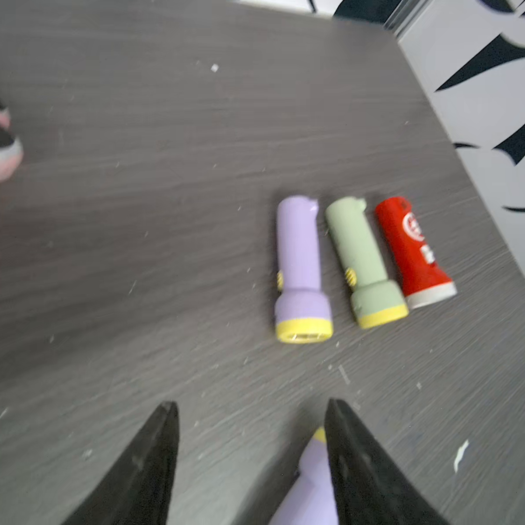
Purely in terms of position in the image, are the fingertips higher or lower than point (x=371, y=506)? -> In the image, the fingertips appear higher than point (x=371, y=506).
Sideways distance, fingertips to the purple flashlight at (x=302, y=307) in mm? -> The horizontal offset in the image from the tool tip to the purple flashlight at (x=302, y=307) is 42 millimeters to the right.
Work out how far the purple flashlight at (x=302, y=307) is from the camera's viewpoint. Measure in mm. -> The estimated depth of the purple flashlight at (x=302, y=307) from the camera is 227 millimeters.
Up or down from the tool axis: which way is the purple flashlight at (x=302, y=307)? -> For pointing at the purple flashlight at (x=302, y=307), the required vertical shift in the end effector's frame is down.
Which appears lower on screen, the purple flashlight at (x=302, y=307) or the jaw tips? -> In the shot, the jaw tips appear lower than the purple flashlight at (x=302, y=307).
